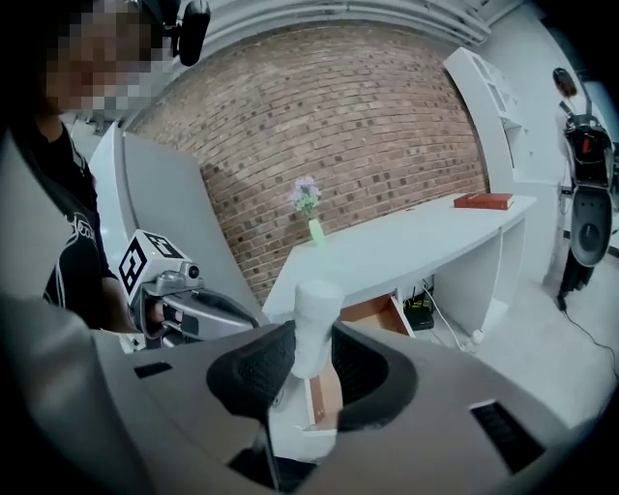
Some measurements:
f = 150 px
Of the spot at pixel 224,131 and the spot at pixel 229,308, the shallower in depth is the spot at pixel 229,308.
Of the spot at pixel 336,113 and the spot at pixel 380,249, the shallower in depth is the spot at pixel 380,249.
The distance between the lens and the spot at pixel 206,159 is 31 in.
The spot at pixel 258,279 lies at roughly 40 in from the camera.
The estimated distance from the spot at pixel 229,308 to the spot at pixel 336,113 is 44 in.
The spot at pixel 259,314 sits 37 in from the camera.
